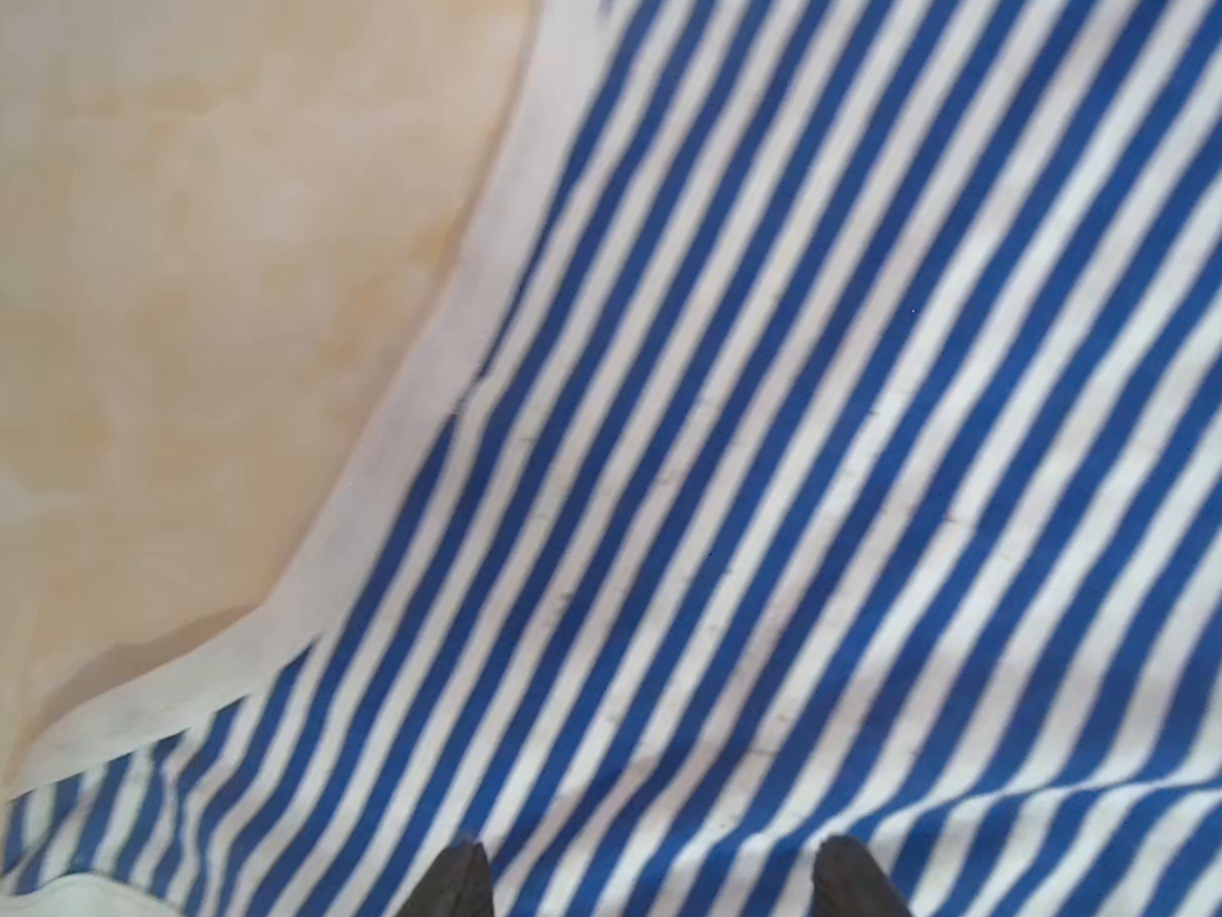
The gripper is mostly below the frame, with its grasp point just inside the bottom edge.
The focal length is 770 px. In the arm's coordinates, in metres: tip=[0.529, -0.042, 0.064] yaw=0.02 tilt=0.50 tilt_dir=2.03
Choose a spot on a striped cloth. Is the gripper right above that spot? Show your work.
Striped cloth: at (1063, 462)
Where the gripper would land: (696, 741)
Error right in the picture ≈ 0.062 m
Error up in the picture ≈ 0.049 m
Picture right, in the arm's axes = (cos(yaw), sin(yaw)) = (cos(0.02), sin(0.02)) = (1.000, 0.020)
Picture up, in the arm's axes = (-sin(yaw), cos(yaw)) = (-0.020, 1.000)
Move = error right · picture right + error up · picture up = 0.062 · (1.000, 0.020) + 0.049 · (-0.020, 1.000) = (0.061, 0.050) m
Target = tip + move = (0.529, -0.042) + (0.061, 0.050) = (0.590, 0.008) m
Distance to move = √(0.061² + 0.050²) = 0.079 m
Lined up (within 0.02 m)? 0.079 ≥ 0.02, so no
